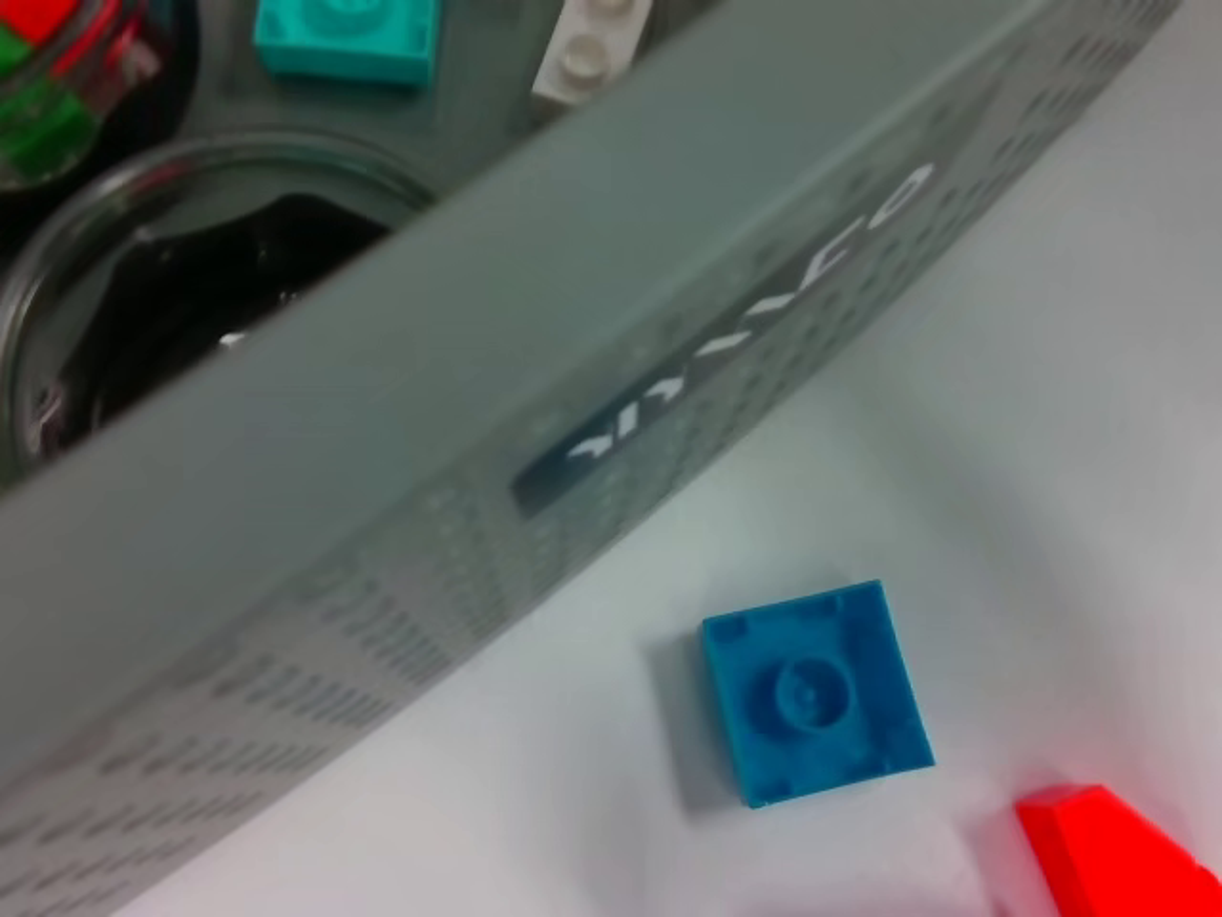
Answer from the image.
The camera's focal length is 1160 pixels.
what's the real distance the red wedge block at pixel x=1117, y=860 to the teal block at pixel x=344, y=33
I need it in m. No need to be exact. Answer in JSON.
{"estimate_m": 0.19}
